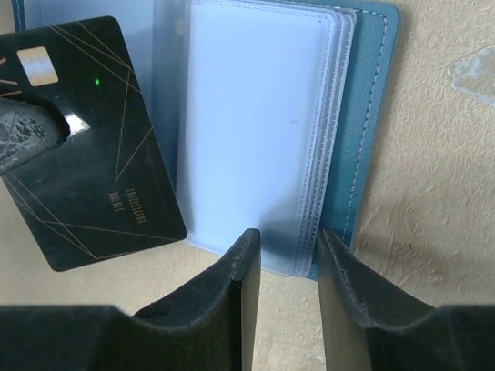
To line up with the dark credit card at pixel (93, 195), should the gripper head left or head right?
left
The card holder at pixel (248, 75) stays put; if you carried the dark credit card at pixel (93, 195) there, would you move it right or left across the image?
right
Picture-wise, does getting the card holder at pixel (248, 75) to the dark credit card at pixel (93, 195) require moving it down or up?
down
